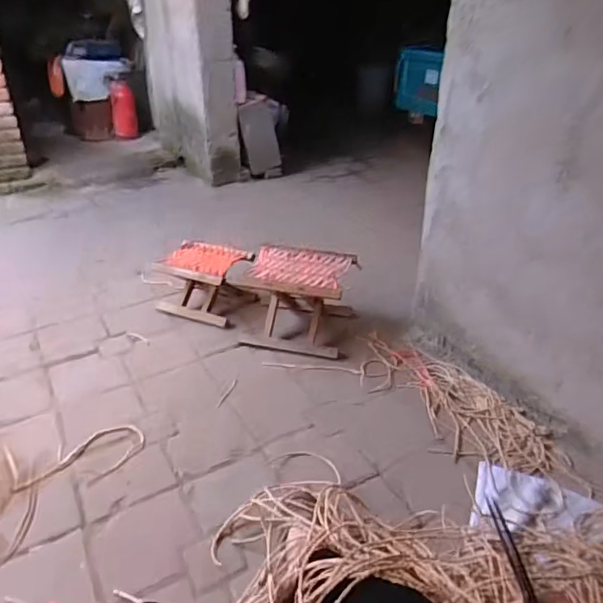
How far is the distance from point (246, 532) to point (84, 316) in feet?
3.56

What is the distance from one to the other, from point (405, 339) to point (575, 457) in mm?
617

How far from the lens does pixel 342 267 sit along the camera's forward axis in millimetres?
1638

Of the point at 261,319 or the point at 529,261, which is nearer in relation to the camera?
the point at 529,261

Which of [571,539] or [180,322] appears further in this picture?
[180,322]

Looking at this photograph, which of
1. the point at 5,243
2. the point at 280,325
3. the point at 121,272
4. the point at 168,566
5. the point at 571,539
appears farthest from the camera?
the point at 5,243

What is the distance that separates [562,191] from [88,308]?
1548 mm

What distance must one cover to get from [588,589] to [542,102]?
3.086 feet

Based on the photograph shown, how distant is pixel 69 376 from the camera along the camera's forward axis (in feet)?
4.98

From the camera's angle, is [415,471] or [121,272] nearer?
[415,471]

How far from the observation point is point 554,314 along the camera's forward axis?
1.25 meters

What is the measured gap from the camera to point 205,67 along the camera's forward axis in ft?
8.82

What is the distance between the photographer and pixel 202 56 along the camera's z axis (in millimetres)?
2657

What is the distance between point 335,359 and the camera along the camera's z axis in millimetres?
1577

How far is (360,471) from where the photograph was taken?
4.048ft

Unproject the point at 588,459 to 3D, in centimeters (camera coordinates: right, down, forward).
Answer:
(71.2, 39.3, 127.6)

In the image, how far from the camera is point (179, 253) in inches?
70.72

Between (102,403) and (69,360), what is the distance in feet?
0.82

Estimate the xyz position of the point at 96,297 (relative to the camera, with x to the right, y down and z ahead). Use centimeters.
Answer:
(-77.1, -1.7, 193.2)

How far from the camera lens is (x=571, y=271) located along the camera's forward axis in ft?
3.86

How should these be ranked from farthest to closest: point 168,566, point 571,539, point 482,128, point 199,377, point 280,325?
1. point 280,325
2. point 199,377
3. point 482,128
4. point 571,539
5. point 168,566

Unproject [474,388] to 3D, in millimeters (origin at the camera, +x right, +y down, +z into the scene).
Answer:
(499, 250, 1478)

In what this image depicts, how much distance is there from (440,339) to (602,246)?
0.60 m
